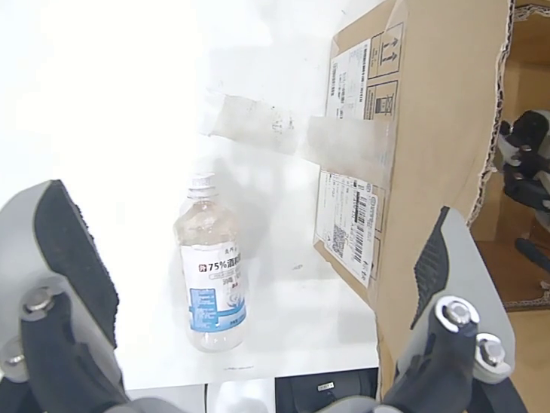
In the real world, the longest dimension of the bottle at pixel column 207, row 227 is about 182 millimeters.
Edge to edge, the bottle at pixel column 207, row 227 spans 57 millimeters.
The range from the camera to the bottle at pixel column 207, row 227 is 348 millimeters.
